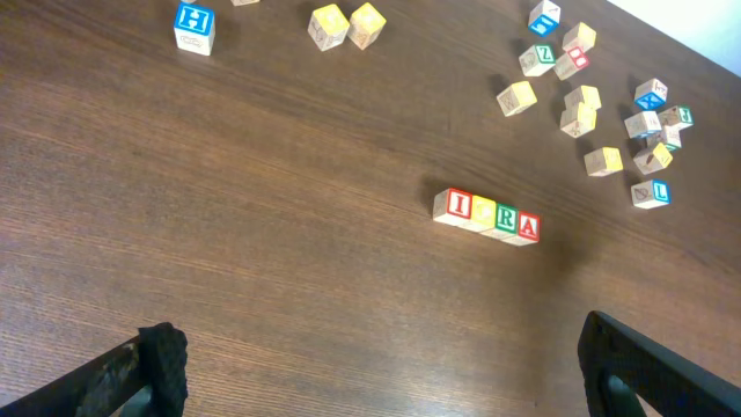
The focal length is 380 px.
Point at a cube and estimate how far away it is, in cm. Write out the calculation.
Location: (515, 99)
Edges: (500, 105), (531, 91)
Span in pixels = sqrt((531 - 500)^2 + (105 - 91)^2) = 34 px
Physical span ≈ 4.1 cm
Distance = focal length * physical span / span in pixels = 380 * 4.1 / 34 = 45.8 cm
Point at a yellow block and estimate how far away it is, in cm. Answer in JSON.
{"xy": [332, 22], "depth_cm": 39.7}
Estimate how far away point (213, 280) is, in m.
0.325
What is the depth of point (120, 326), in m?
0.294
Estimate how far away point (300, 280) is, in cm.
35.0
